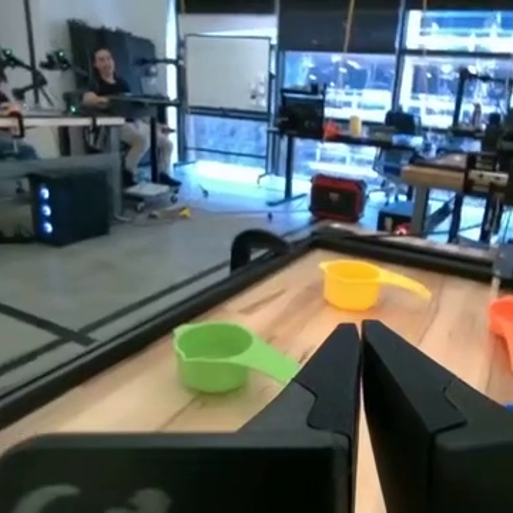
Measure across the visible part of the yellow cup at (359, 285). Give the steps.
True size ≈ 12.9 cm
Opposite edges: (324, 285), (423, 285)
Apparent size = 423 - 324 = 99 px
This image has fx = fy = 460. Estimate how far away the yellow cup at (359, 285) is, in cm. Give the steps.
Distance = focal length * true size / apparent size = 460 * 12.9 / 99 = 59.9 cm
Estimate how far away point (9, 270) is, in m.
2.96
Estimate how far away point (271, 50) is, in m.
4.91
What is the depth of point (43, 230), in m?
3.46
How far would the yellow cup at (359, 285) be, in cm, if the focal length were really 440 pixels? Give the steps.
Distance = focal length * true size / apparent size = 440 * 12.9 / 99 = 57.3 cm
